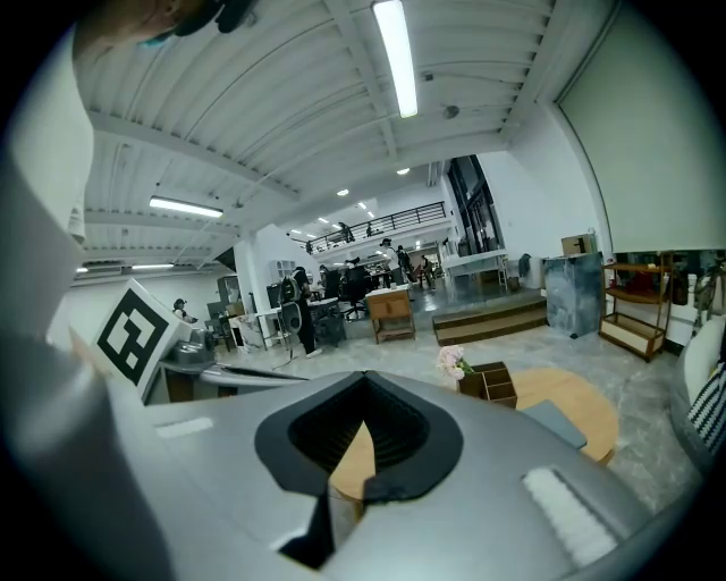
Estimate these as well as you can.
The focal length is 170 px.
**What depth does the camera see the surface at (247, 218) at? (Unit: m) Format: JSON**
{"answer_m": 2.95}

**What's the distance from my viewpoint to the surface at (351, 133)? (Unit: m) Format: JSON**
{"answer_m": 1.54}

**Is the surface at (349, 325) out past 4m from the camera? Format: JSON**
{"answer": false}

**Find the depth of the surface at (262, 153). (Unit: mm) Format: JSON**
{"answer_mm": 1615}

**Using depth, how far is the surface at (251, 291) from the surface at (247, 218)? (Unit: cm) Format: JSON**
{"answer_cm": 170}

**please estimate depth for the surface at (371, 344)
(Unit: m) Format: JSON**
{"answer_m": 2.43}

